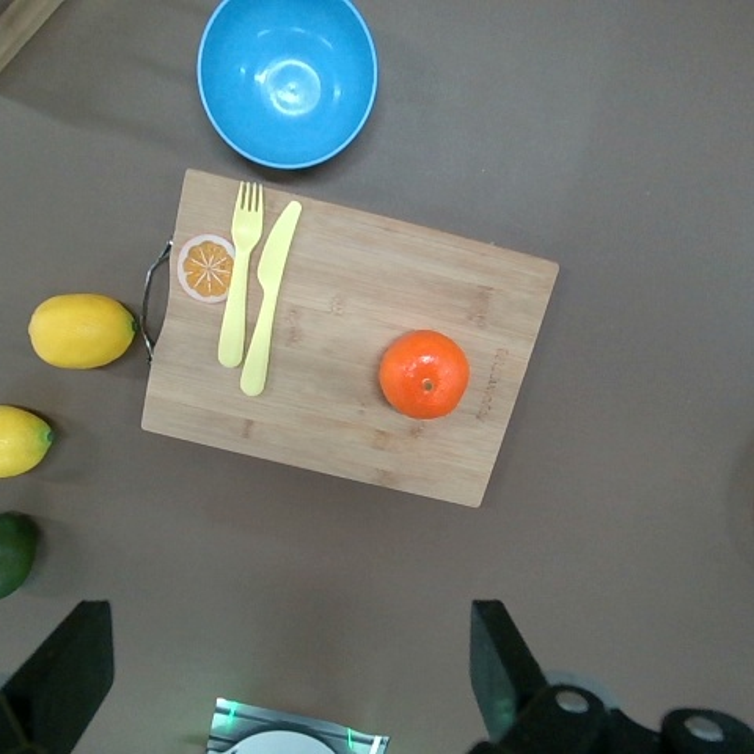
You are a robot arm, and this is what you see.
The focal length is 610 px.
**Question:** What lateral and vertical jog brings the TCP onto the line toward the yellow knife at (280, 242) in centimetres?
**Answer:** Move the gripper 3.4 cm to the left and 15.1 cm up.

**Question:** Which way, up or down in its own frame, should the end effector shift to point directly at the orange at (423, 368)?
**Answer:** To aim directly at the orange at (423, 368), the end effector must shift, in its own frame, up.

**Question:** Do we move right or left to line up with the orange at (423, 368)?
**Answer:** Right.

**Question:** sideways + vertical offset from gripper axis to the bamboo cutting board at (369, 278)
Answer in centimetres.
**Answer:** The sideways and vertical offset from the gripper's axis to the bamboo cutting board at (369, 278) is 4.3 cm to the right and 12.1 cm up.

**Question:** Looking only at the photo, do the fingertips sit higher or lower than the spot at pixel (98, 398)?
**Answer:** The fingertips are lower in the photo.

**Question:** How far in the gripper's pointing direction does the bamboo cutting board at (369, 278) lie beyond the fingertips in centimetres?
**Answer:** Still 37.8 cm.

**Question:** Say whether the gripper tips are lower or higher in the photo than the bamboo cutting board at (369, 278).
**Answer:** The gripper tips are lower in the photo.

